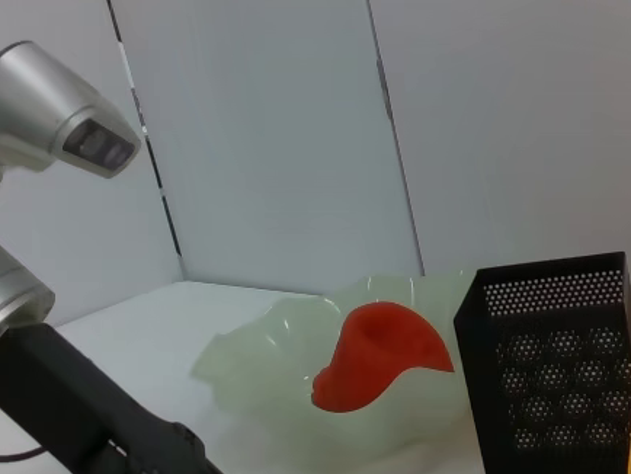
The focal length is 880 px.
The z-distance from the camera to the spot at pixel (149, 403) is 67 cm.
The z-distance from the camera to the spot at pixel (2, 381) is 40 cm.
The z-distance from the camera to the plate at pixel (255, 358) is 60 cm.
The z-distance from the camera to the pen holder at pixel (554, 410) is 37 cm.
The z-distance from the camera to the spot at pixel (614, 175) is 56 cm.
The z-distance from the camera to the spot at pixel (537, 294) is 42 cm.
